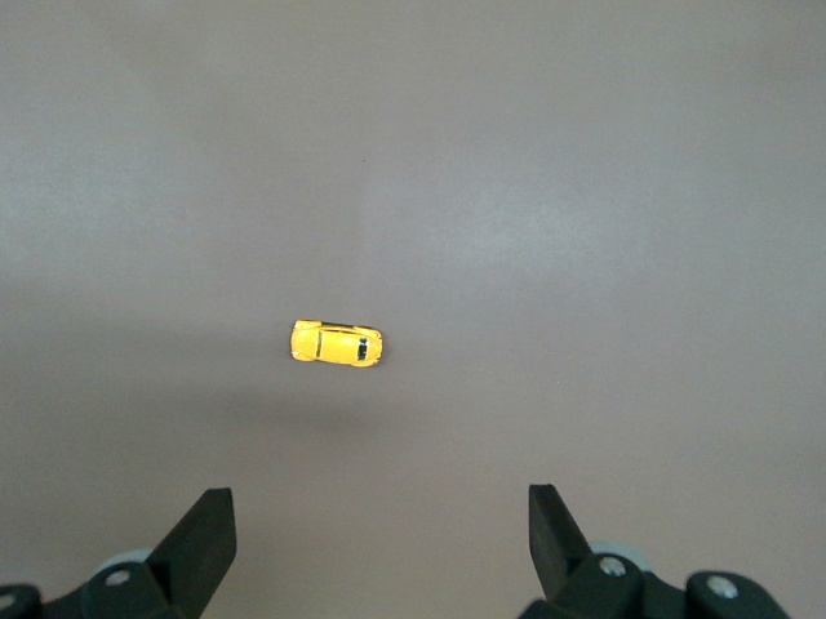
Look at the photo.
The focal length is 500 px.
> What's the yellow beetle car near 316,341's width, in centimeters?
approximately 4.4 cm
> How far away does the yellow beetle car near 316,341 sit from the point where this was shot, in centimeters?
approximately 55.9 cm
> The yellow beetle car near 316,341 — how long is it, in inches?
approximately 4.0 in
